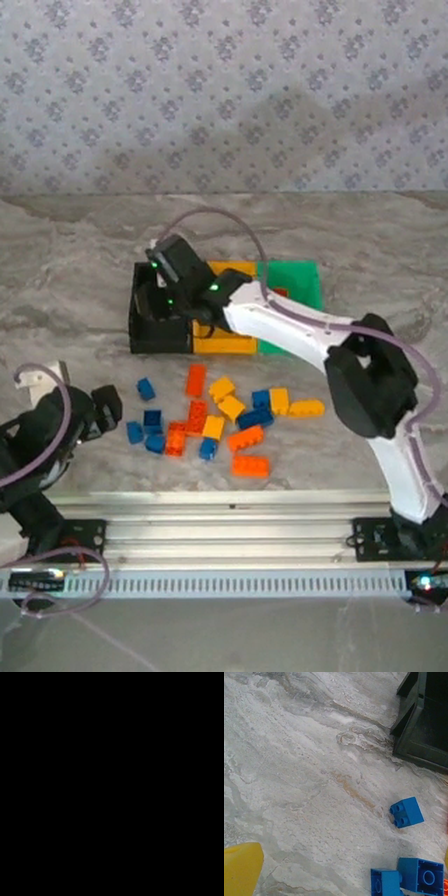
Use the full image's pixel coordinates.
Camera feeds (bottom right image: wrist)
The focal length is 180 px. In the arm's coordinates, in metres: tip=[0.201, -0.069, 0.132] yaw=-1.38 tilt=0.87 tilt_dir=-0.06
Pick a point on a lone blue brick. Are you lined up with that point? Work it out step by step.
Lone blue brick: at (406, 812)
Spot straight below the gripper: (323, 856)
Offset right in the picture: about 0.091 m
Offset up in the picture: about 0.048 m
Picture right, in the arm's axes = (cos(yaw), sin(yaw)) = (cos(-1.38), sin(-1.38)) = (0.190, -0.982)
Picture up, in the arm's axes = (-sin(yaw), cos(yaw)) = (0.982, 0.190)
Move = offset right * picture right + offset up * picture up = 0.091 * (0.190, -0.982) + 0.048 * (0.982, 0.190) = (0.064, -0.080) m
Goal = tip + move = (0.201, -0.069) + (0.064, -0.080) = (0.265, -0.149) m
Distance to move = sqrt(0.064^2 + (-0.080)^2) = 0.102 m
Lined up (within 0.02 m)? 0.102 >= 0.02, so no
